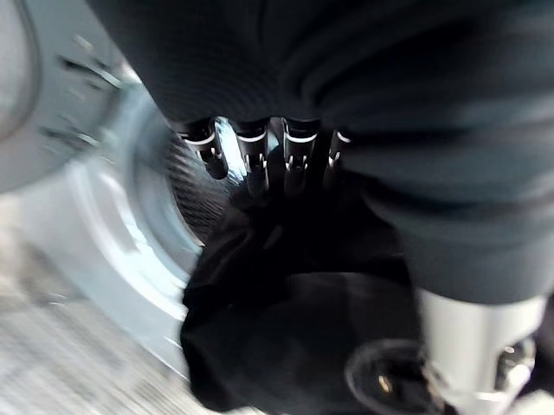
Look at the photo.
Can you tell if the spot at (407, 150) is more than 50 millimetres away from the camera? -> yes
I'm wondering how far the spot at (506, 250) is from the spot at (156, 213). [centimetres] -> Straight line: 44.5 centimetres.
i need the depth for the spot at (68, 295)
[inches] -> 18.9 inches from the camera.
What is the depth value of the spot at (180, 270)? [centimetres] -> It's about 46.9 centimetres away.
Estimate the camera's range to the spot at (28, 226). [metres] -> Approximately 0.474 metres.
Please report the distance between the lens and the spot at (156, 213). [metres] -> About 0.431 metres.
